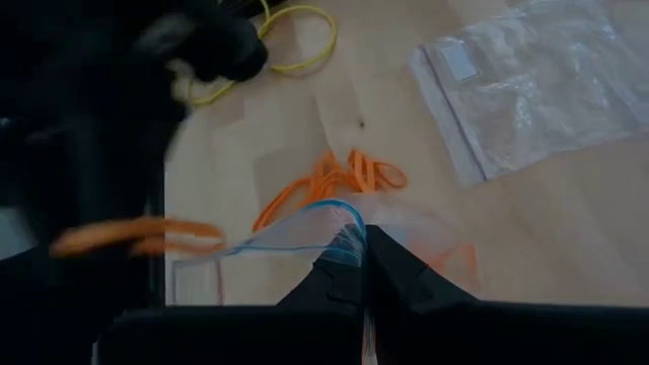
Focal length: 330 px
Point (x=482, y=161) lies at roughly 27.6 centimeters from the camera.
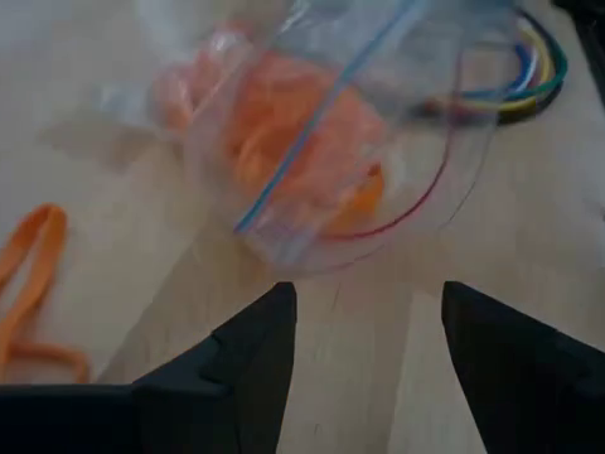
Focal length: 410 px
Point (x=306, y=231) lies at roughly 14.8 centimeters from the camera.
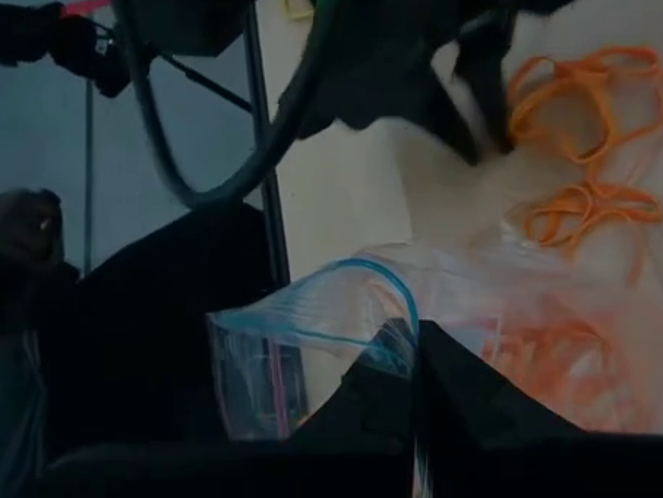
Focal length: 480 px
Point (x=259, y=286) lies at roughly 41.9 centimeters from the camera.
